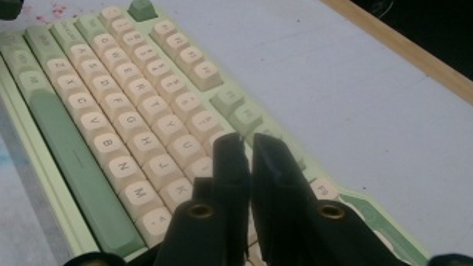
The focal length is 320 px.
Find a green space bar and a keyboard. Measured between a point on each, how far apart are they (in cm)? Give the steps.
Green space bar: at (110, 222), depth ≈ 15.4 cm
Keyboard: at (123, 99), depth ≈ 20.4 cm
Offset in the image plane ≈ 6.8 cm
Depth offset = 20.4 - 15.4 = 5.0 cm
Total distance = √(offset in the image plane² + depth offset²) = √(6.8² + 5.0²) = 8.4 cm
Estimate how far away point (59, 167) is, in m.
0.18
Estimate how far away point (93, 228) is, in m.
0.15
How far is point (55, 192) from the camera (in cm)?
16.7
